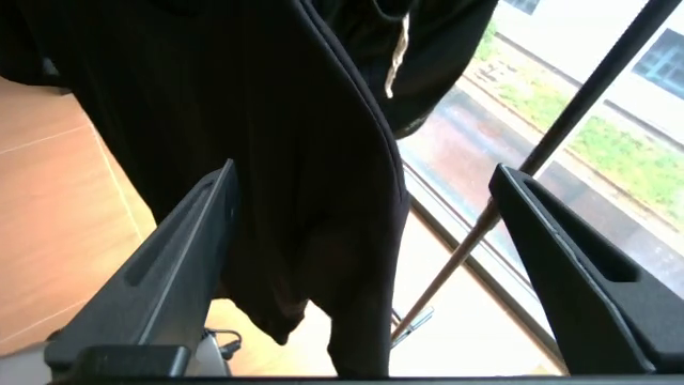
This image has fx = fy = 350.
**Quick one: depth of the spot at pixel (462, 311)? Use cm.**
113.1 centimeters

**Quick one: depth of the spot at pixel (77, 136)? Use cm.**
145.1 centimeters

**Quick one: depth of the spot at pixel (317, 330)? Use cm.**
112.3 centimeters

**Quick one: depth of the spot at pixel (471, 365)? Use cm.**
103.2 centimeters

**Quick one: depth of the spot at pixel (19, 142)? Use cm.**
140.0 centimeters

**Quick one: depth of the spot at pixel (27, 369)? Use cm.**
76.4 centimeters

